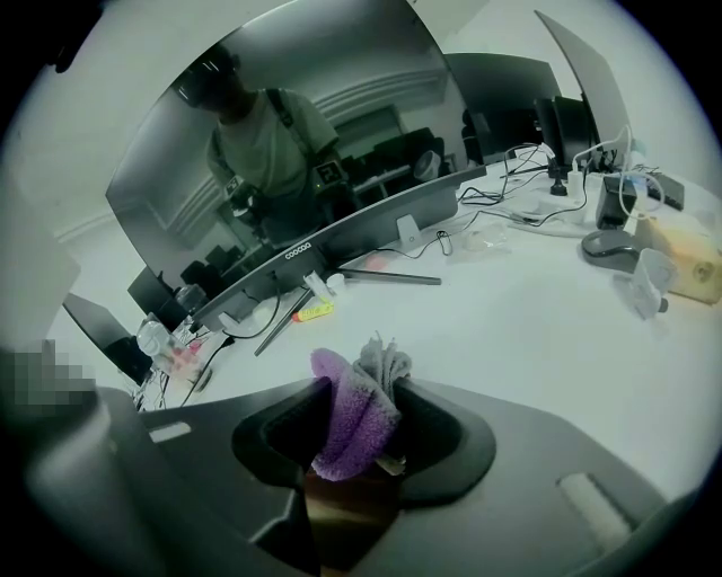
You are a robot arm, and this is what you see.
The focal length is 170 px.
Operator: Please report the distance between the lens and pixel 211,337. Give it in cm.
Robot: 46.3 centimetres
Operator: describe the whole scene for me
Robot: A wide fisheye view looks over a white desk with a large dark monitor whose screen reflects a person. More screens, cables and small items are spread around it. In the foreground, dark gripper jaws hold fuzzy purple and grey fabric.
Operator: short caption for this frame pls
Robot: Gripper holding fuzzy fabric at a cluttered office desk
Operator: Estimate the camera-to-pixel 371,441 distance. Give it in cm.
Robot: 7.6 centimetres
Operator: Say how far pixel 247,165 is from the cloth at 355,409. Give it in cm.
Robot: 28.5 centimetres
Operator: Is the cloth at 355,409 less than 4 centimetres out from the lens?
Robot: nope
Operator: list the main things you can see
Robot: Several monitors, a computer mouse, cables, a yellow box or pack, a yellow marker-like item, and purple and grey fuzzy cloths in the gripper.
